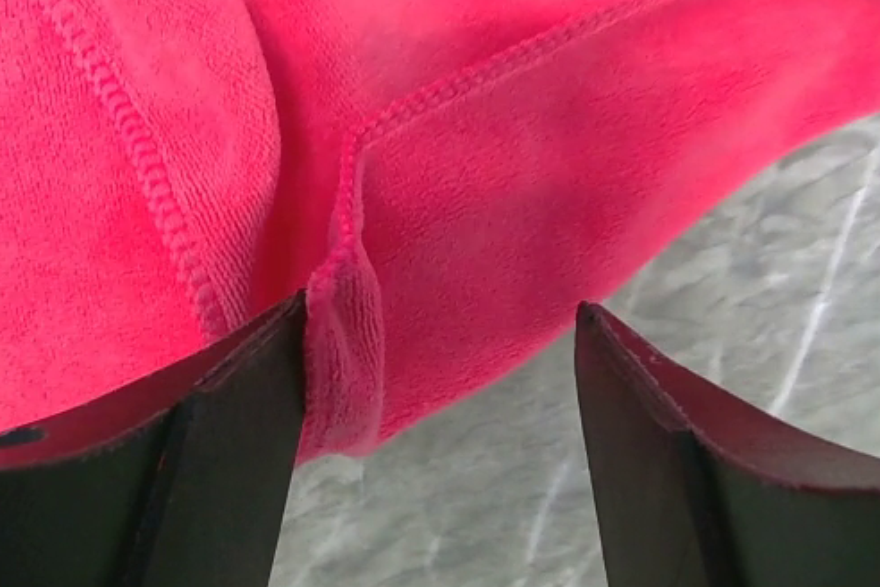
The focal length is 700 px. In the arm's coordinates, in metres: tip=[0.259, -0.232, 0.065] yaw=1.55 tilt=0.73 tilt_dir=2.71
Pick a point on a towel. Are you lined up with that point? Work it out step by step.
Towel: at (582, 15)
Where the gripper would land if lowered vertically: (413, 282)
Offset right in the picture ~ 0.043 m
Offset up in the picture ~ 0.064 m
Picture right, in the arm's axes = (cos(yaw), sin(yaw)) = (cos(1.55), sin(1.55)) = (0.021, 1.000)
Picture up, in the arm's axes = (-sin(yaw), cos(yaw)) = (-1.000, 0.021)
Move = offset right * picture right + offset up * picture up = 0.043 * (0.021, 1.000) + 0.064 * (-1.000, 0.021) = (-0.063, 0.044) m
New position = tip + move = (0.259, -0.232) + (-0.063, 0.044) = (0.196, -0.188) m
Length of the move = sqrt((-0.063)**2 + 0.044**2) = 0.077 m
Lined up (within 0.02 m)? 0.077 >= 0.02, so no
